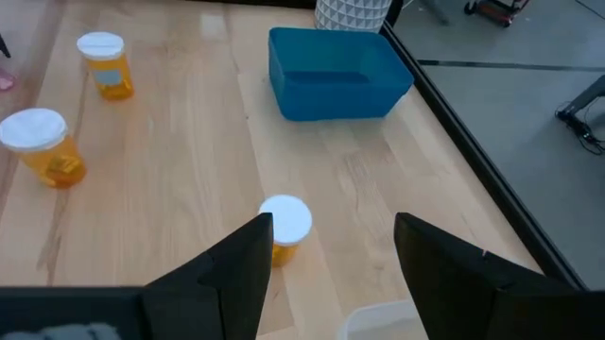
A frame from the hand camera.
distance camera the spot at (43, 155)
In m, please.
0.255 m or so.
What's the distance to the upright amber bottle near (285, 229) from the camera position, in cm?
The depth is 24.5 cm.
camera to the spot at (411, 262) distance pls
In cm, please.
9.2 cm from the camera.
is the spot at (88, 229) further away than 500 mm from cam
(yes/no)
no
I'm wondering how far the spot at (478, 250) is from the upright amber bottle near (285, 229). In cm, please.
It's about 18.2 cm.
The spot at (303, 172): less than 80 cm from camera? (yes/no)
yes
